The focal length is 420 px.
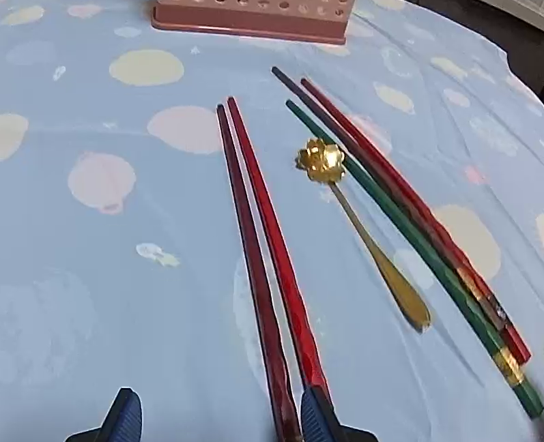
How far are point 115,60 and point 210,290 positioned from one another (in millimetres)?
210

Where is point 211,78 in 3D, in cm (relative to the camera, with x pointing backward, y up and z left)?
(-28.4, 10.2, 4.0)

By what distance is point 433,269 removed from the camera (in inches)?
8.07

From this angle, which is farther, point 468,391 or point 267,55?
point 267,55

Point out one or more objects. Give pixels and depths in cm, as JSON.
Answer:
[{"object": "gold spoon", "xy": [353, 226], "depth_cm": 21.2}, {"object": "dotted blue cloth", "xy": [29, 280], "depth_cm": 15.2}]

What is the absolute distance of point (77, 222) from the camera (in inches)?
6.97

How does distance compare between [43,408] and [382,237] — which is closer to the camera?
[43,408]

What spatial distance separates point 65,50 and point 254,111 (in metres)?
0.17

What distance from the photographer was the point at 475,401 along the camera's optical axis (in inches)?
6.22

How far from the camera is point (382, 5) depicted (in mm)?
525

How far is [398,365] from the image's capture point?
0.16 metres

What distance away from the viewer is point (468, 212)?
24.6 centimetres

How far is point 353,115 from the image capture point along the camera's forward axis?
0.942 feet

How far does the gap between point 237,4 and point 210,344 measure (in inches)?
11.87

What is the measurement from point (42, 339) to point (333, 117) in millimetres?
224

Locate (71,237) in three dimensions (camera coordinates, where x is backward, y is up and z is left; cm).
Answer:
(-17.1, -0.5, 8.8)

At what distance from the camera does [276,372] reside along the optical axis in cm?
14.9

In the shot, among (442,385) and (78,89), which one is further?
(78,89)
